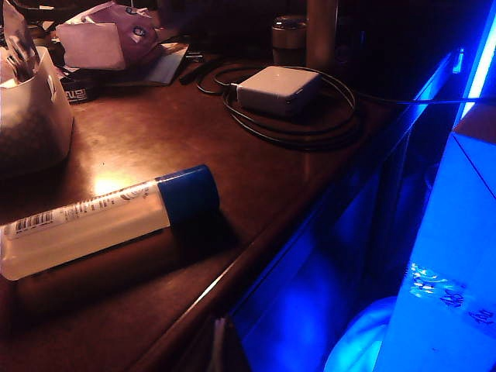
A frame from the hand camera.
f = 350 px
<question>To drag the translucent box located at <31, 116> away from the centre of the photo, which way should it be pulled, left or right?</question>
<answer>left</answer>
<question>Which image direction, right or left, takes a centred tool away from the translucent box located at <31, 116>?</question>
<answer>right</answer>
